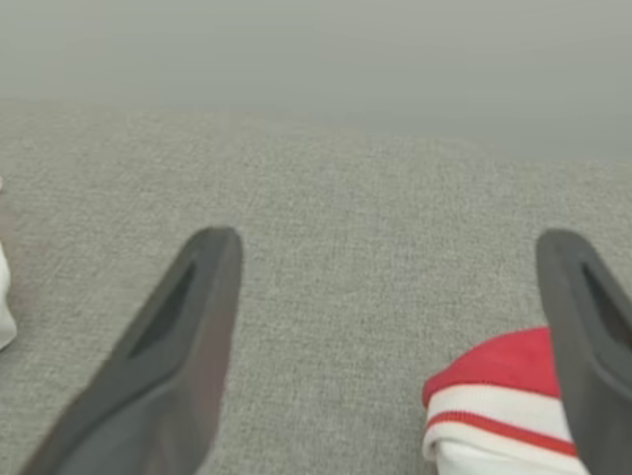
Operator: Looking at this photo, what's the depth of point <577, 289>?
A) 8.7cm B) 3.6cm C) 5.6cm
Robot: A) 8.7cm
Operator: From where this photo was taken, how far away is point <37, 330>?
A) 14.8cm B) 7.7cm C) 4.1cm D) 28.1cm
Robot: D) 28.1cm
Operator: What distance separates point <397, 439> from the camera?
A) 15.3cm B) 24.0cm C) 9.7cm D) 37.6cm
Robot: B) 24.0cm
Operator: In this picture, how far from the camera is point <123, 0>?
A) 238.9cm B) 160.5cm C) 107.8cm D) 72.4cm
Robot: D) 72.4cm
